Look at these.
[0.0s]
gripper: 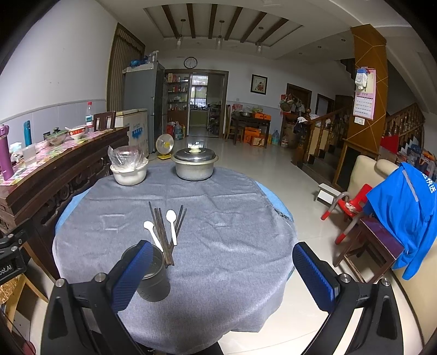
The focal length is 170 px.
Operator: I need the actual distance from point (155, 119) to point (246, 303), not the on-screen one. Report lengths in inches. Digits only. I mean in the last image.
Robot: 127.4
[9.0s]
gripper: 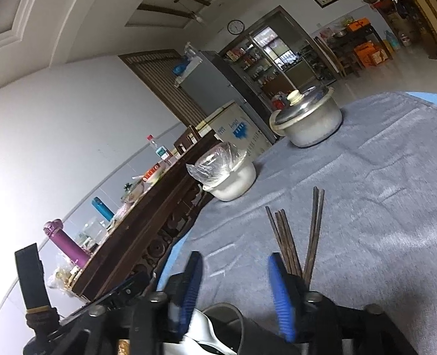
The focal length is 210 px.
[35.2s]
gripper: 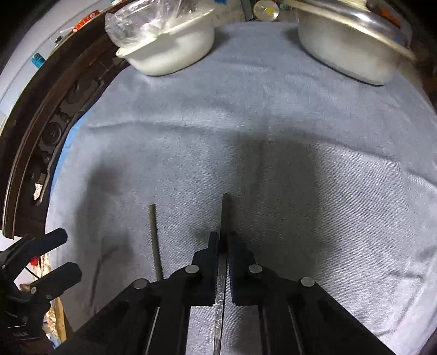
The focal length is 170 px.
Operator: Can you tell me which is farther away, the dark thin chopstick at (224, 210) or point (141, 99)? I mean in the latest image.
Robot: point (141, 99)
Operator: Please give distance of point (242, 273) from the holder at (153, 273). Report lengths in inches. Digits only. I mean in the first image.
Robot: 8.3
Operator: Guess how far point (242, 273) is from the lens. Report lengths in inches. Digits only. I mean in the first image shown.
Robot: 14.1
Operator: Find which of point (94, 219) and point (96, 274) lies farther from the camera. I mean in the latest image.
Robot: point (94, 219)
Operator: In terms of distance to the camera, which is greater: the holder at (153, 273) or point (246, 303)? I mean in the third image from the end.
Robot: point (246, 303)
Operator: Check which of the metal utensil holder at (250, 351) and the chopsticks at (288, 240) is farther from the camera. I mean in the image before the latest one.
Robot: chopsticks
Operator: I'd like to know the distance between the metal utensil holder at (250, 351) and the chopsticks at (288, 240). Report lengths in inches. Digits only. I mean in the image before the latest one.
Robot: 8.9
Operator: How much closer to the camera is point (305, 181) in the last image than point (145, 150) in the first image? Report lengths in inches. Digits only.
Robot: 96.0
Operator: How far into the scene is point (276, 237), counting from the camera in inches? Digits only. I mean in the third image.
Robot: 4.4
